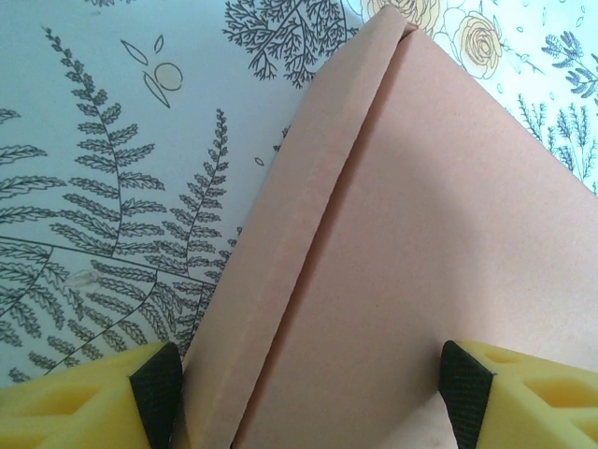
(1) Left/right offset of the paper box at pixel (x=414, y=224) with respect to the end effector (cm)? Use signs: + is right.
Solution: 2.5
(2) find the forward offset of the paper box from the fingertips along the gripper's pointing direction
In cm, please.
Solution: 0.9
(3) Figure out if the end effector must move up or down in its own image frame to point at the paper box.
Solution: up
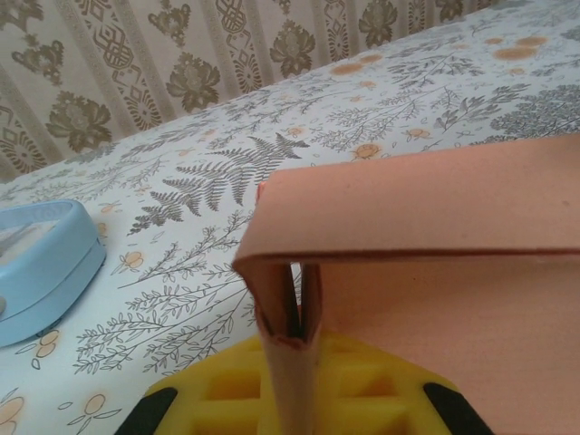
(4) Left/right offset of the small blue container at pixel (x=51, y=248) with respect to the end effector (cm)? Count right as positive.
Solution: -12.7
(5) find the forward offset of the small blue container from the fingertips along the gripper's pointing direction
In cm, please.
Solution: 8.5
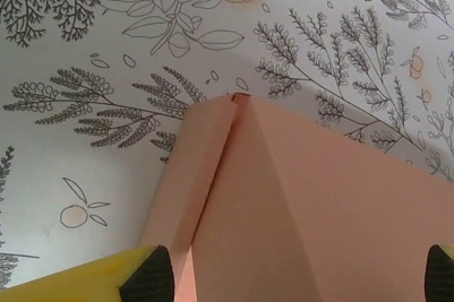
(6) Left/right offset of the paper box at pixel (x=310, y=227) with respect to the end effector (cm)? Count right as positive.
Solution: 0.3
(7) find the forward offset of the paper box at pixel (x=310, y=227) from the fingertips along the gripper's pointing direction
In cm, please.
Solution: 1.2
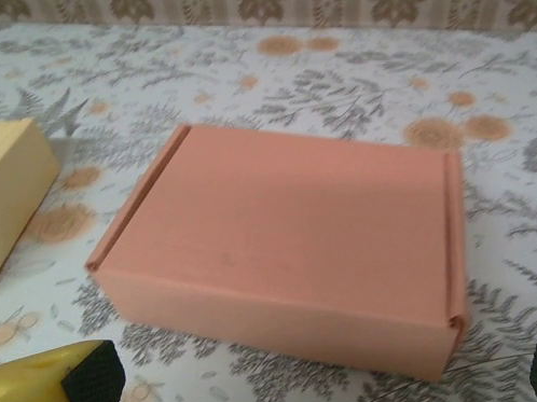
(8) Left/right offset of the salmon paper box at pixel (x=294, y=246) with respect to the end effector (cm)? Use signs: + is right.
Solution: -1.2
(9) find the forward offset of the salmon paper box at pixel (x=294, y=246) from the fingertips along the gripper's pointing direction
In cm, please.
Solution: 8.2
